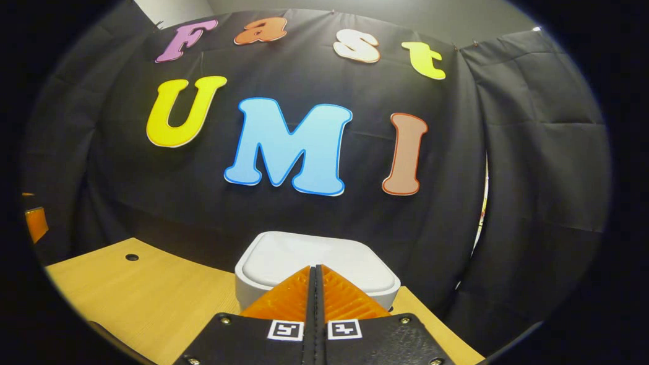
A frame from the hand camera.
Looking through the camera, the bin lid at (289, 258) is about 223 millimetres away.
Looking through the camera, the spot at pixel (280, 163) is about 524 millimetres away.
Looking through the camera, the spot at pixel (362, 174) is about 569 millimetres away.
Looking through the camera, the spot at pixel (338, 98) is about 555 millimetres away.
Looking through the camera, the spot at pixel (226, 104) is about 510 millimetres away.
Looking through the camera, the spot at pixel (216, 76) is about 495 millimetres away.
